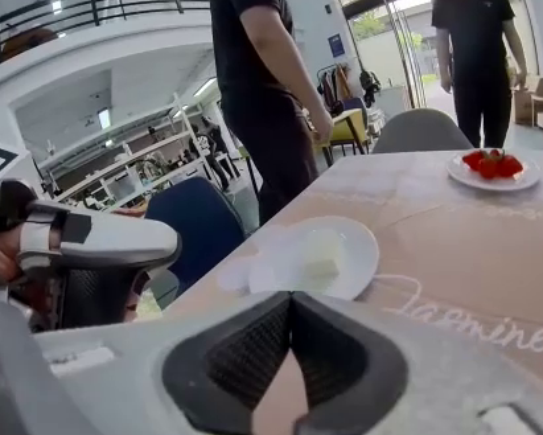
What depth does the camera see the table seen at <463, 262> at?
0.137 m
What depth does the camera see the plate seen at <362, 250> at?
0.206 m
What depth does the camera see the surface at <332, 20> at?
2.624 m
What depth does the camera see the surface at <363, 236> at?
0.223 m
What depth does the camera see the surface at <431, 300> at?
0.130 m
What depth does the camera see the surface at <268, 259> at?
0.252 m
